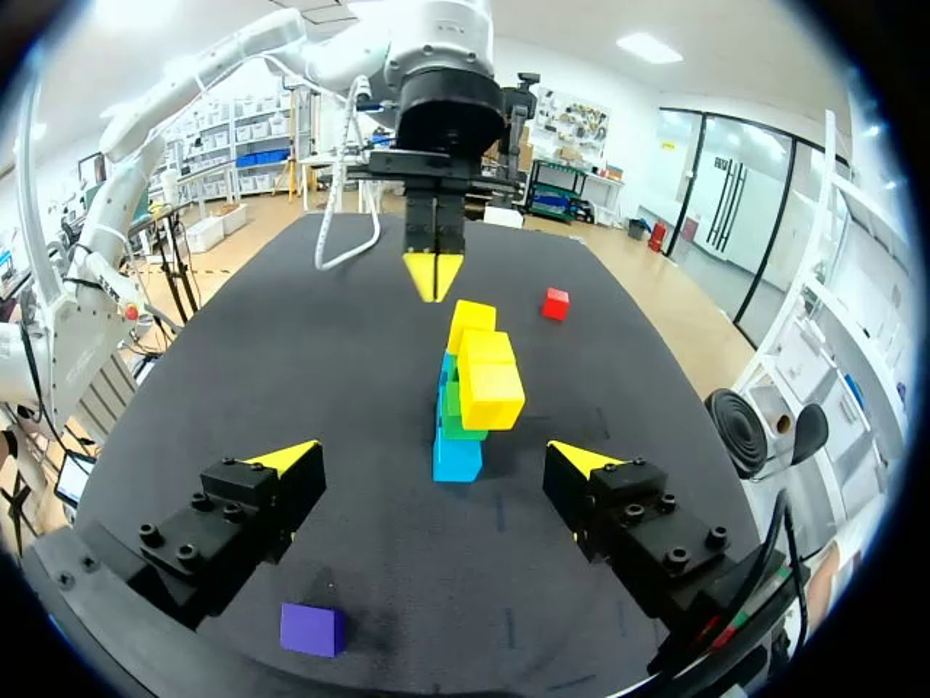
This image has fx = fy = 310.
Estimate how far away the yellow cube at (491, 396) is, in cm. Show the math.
True size ≈ 3.8 cm
Edges: (491, 364), (491, 429)
Apparent size = 429 - 364 = 65 px
Depth = focal length * true size / apparent size = 310 * 3.8 / 65 = 18.1 cm
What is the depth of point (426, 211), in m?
0.22
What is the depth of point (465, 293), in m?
0.41
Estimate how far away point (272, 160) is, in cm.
338.0
